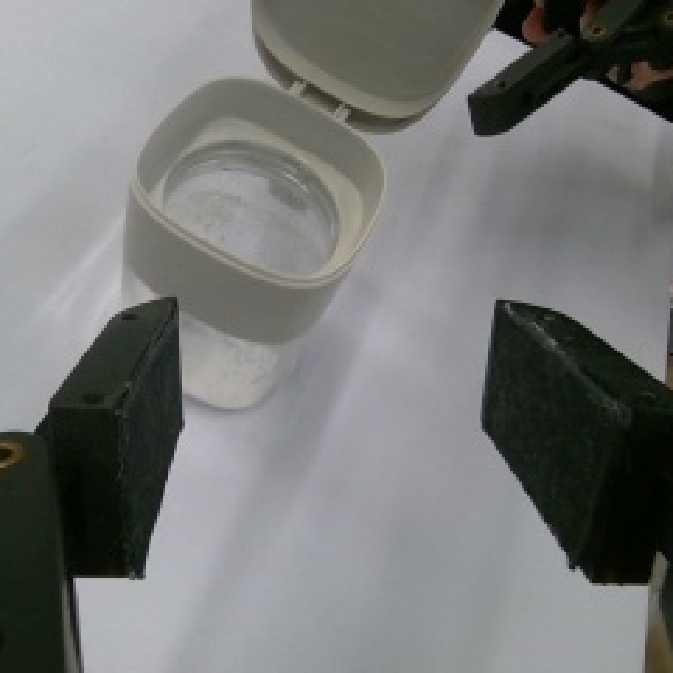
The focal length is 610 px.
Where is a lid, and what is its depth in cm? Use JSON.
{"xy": [379, 51], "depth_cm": 19.7}
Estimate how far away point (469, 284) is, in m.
0.326
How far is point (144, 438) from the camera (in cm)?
8.3
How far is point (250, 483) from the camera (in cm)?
24.8
